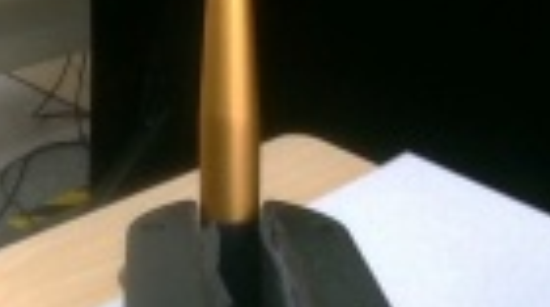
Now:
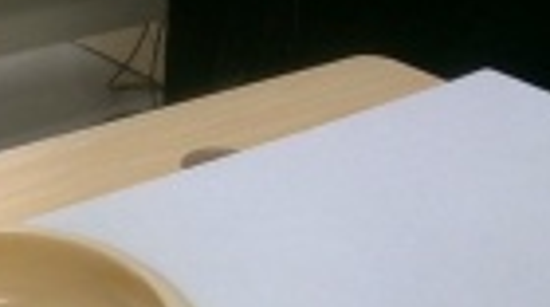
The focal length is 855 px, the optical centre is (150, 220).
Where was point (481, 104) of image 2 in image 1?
[405, 195]
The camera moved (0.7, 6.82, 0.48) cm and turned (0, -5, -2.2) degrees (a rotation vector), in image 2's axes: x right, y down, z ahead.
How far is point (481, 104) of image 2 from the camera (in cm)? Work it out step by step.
Match in image 1: (405, 195)
Lens distortion: small
With the camera's turn undone = (405, 195) rotated by (0, 5, 2.2) degrees = (489, 206)
Disparity in y = 206 - 104 = 102 px
Pixels from centre = 206 - 220 = -14 px
Depth = (focal length * move down - pixels from centre * move ahead) / disparity = (855 * 6.82 - (-14) * 0.48) / 102 = (5831.1 - (-6.72)) / 102 = 5837.82 / 102 = 57.2 cm
